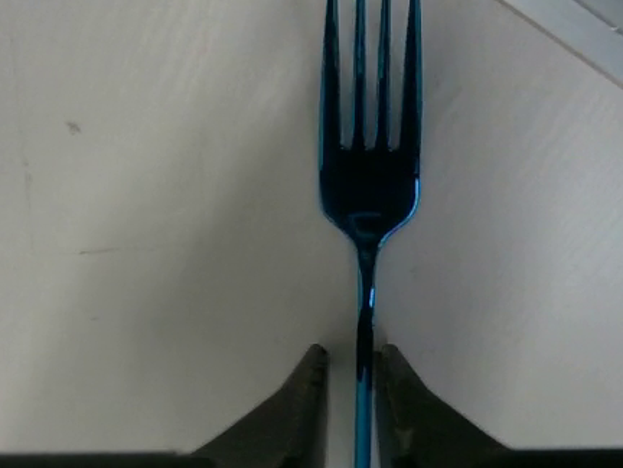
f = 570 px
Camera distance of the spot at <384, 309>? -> 145 mm.
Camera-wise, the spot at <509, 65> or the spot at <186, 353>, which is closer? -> The spot at <509, 65>.
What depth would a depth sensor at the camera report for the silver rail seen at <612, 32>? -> 124 mm.
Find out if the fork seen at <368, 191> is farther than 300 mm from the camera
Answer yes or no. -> No.
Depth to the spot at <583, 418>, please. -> 149 mm.
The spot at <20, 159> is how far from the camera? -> 143 mm.
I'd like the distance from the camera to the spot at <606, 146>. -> 130 mm.
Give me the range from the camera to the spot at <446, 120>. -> 131 mm.
